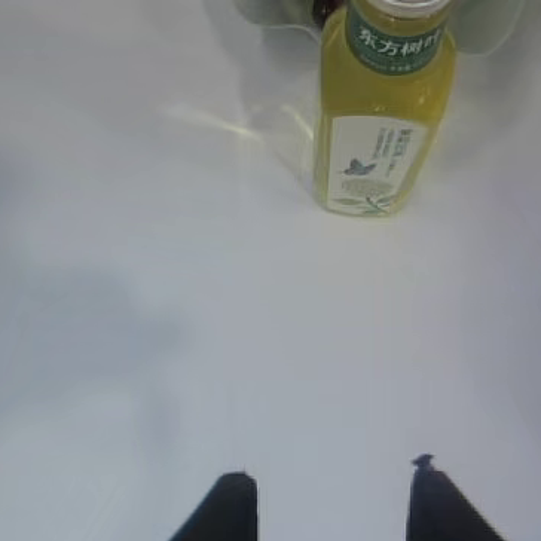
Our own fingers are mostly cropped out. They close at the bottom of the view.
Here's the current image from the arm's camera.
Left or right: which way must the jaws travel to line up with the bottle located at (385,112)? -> right
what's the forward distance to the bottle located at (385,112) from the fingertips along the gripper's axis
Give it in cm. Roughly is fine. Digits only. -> 24
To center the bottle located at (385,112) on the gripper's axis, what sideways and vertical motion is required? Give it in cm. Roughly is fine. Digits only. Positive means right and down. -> 3, -5
